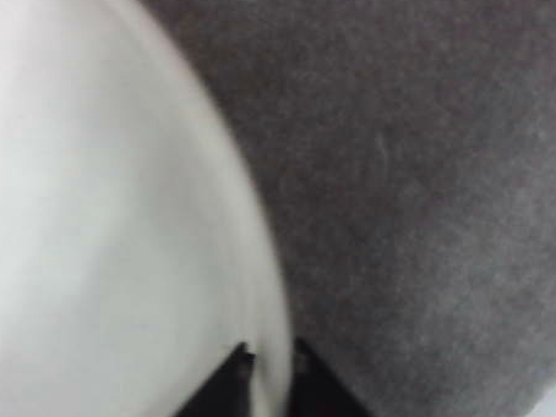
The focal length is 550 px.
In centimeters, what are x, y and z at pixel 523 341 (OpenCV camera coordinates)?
(5.9, 3.2, 13.3)

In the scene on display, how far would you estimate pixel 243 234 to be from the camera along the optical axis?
5.75 inches

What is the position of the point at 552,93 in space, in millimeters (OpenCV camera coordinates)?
(59, -25, 121)

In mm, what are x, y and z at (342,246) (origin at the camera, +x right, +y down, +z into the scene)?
(17, 10, 143)

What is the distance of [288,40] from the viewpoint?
0.138 meters

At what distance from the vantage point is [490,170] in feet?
0.422

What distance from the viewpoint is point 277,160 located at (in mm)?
145

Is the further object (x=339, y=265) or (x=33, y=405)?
(x=33, y=405)

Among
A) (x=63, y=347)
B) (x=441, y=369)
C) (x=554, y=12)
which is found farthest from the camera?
(x=63, y=347)

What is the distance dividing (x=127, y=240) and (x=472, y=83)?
0.311 ft

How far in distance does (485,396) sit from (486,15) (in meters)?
0.091

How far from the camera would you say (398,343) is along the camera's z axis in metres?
0.144

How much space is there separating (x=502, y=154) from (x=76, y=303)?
0.119 m

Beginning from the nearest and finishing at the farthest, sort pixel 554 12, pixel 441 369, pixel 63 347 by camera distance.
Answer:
pixel 554 12, pixel 441 369, pixel 63 347

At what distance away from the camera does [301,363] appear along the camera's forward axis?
11.2 cm

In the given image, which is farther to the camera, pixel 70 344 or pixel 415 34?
pixel 70 344

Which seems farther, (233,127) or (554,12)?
(233,127)

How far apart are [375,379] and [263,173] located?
6.3 centimetres

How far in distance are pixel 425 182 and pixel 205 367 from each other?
7.5cm

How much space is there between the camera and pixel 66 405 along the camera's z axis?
16.4 cm

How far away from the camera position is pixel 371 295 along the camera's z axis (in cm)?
14.3

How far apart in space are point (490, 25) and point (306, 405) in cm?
8.9

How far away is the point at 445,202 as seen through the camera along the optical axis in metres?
0.133
